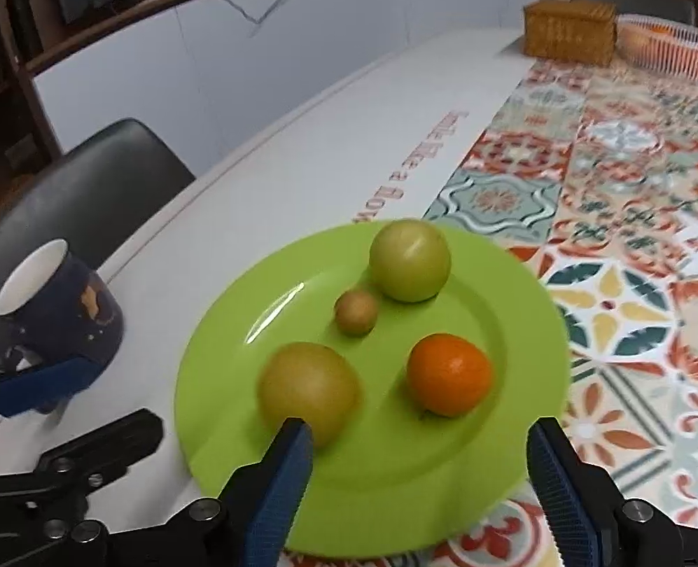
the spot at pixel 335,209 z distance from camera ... 0.372 metres
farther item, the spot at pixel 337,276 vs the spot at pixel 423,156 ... The spot at pixel 423,156
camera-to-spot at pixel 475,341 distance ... 0.231 metres
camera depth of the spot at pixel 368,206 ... 0.366 metres
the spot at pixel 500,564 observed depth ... 0.148 metres
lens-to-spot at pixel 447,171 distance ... 0.383 metres
